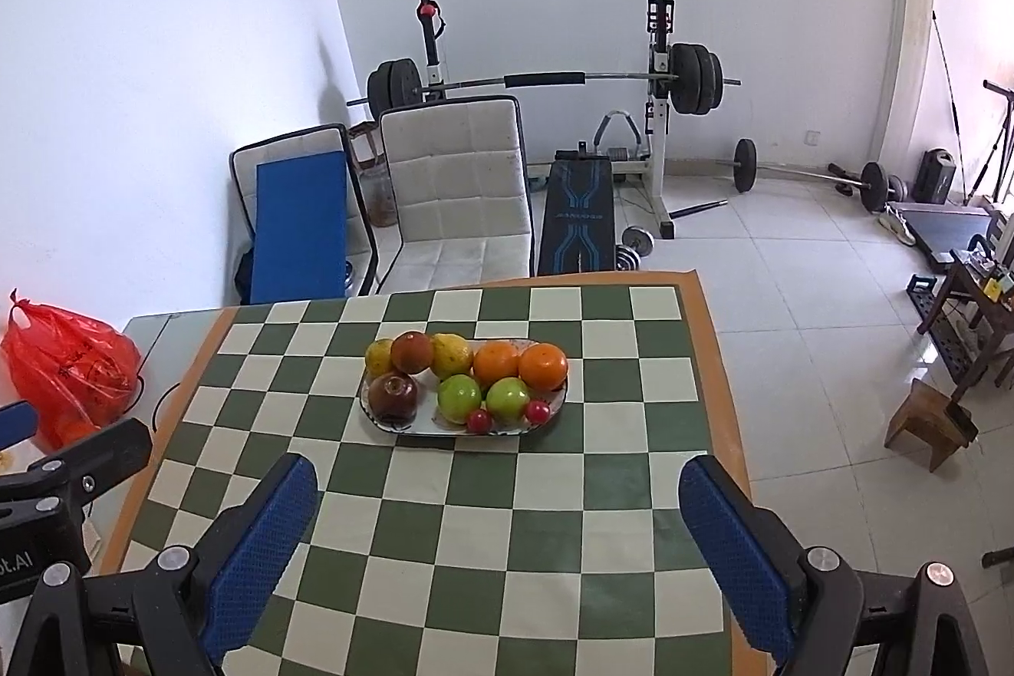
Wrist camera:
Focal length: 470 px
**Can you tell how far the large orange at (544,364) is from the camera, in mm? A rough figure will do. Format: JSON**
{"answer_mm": 582}

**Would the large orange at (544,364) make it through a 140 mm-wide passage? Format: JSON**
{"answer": true}

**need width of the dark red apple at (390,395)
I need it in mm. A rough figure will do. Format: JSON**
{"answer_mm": 64}

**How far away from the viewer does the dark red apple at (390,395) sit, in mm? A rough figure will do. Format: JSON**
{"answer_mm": 577}

